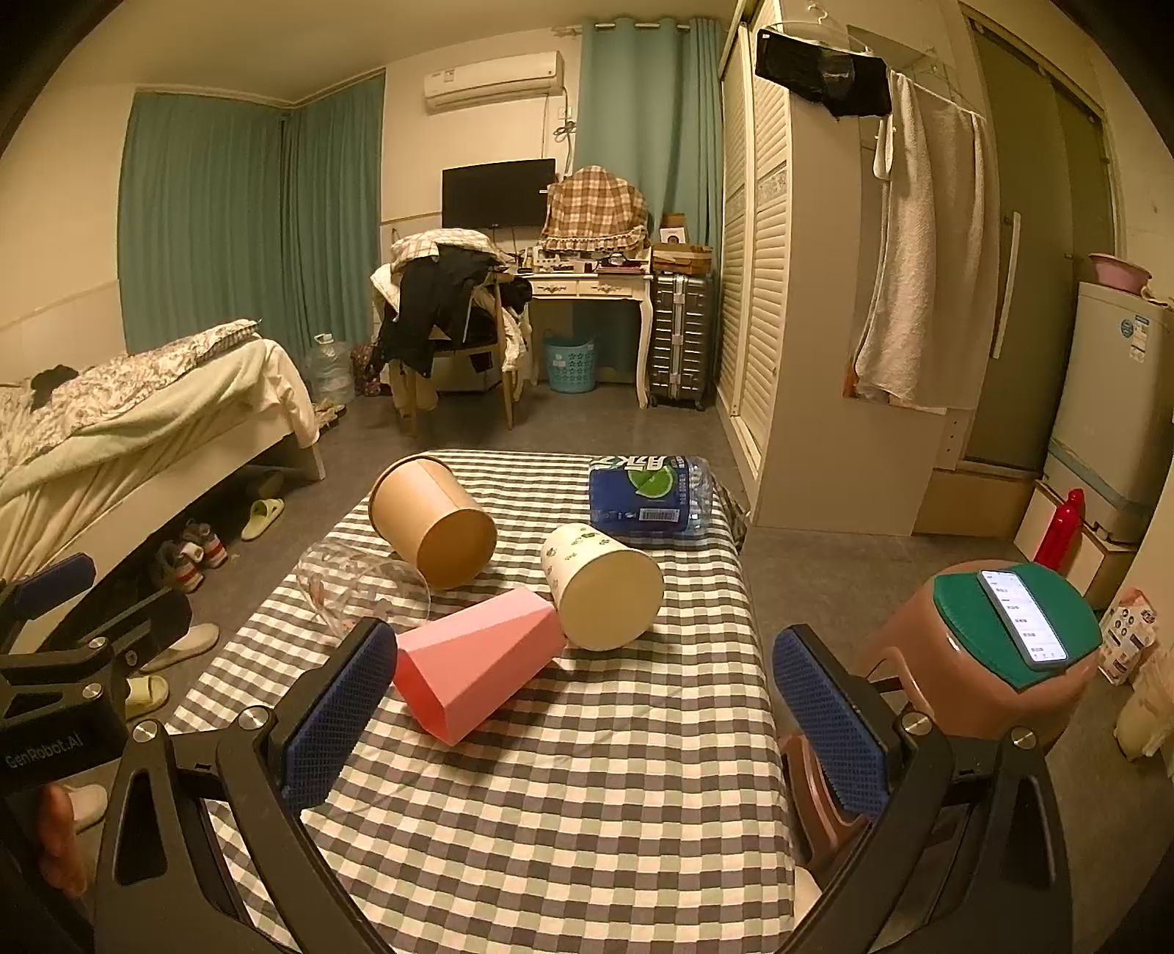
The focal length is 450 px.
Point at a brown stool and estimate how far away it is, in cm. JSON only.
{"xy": [942, 671], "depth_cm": 32.8}
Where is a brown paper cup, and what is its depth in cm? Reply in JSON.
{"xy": [434, 522], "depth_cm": 31.1}
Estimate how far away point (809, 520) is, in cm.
131.6
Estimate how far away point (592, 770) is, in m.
0.210
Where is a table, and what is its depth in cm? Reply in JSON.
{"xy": [588, 807], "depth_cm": 19.0}
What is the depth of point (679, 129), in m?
1.959
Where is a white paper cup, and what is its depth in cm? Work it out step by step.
Pixel: (602, 595)
Edges: (551, 599), (658, 566)
Size in the image = √((658 - 551)² + (599 - 566)²) = 112 px
Actual size ≈ 7.0 cm
Depth = focal length × actual size / size in the image = 450 × 7.0 / 112 = 28.1 cm
